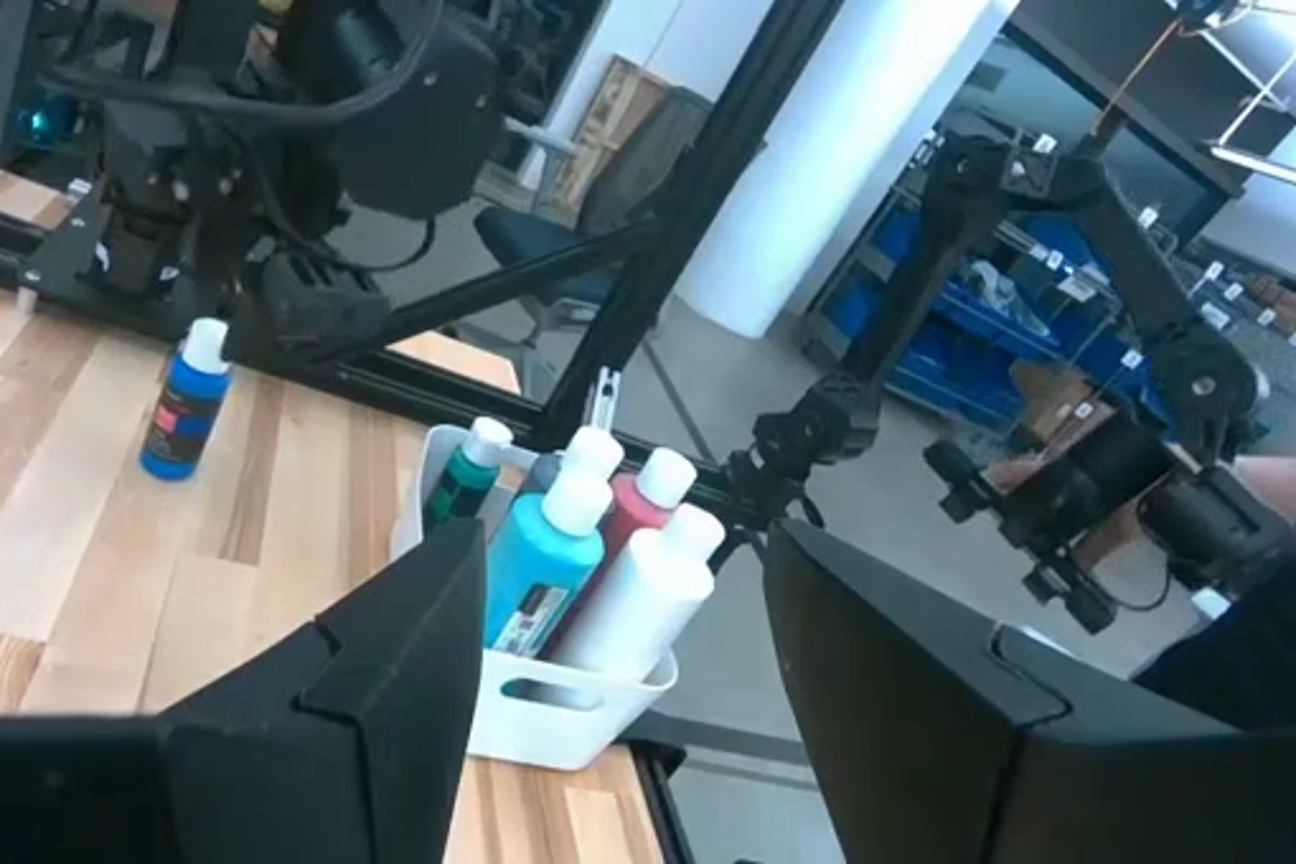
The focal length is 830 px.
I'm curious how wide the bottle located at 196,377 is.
33 mm
